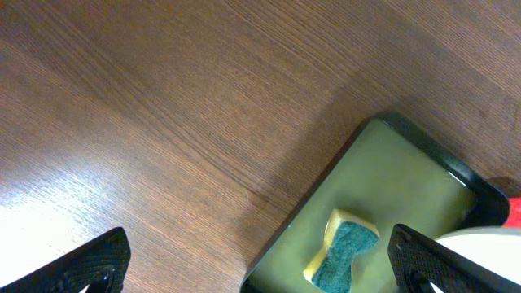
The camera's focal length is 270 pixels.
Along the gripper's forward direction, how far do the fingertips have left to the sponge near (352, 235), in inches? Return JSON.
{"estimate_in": 5.9}

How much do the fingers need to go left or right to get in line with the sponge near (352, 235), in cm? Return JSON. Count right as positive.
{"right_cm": 10.2}

